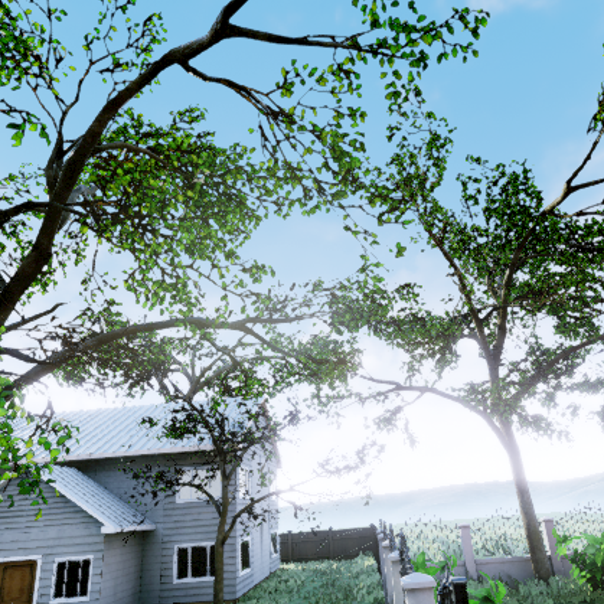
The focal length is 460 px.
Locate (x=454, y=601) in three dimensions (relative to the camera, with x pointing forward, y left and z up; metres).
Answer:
(3.08, -1.12, -2.20)

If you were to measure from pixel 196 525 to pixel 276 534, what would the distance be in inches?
375

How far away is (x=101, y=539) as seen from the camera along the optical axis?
15685mm

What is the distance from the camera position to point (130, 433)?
21537 mm

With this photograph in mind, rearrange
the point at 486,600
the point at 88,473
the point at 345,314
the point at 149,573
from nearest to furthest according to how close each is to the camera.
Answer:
the point at 486,600
the point at 345,314
the point at 149,573
the point at 88,473

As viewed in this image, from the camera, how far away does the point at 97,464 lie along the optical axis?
19.8 meters

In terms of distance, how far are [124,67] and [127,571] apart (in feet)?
54.1

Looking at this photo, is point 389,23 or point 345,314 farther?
point 345,314

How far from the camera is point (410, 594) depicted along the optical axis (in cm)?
551

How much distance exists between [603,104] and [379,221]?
30.2ft

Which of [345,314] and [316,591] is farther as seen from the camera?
[316,591]

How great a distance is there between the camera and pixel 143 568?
1782 cm

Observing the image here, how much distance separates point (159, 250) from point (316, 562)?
2554cm

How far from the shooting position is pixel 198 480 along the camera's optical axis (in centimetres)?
1905

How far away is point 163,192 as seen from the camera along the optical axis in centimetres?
833

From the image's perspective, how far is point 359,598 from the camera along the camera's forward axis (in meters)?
16.1

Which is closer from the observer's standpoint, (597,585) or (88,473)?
(597,585)

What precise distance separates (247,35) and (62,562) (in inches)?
666

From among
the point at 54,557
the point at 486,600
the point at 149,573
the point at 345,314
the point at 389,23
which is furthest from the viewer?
the point at 149,573

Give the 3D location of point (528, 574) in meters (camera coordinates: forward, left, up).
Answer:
(16.18, -8.78, -10.58)

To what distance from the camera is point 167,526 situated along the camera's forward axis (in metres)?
18.4

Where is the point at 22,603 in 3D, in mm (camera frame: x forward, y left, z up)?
(15240, 9350, -10211)

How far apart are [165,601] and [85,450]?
23.2 feet
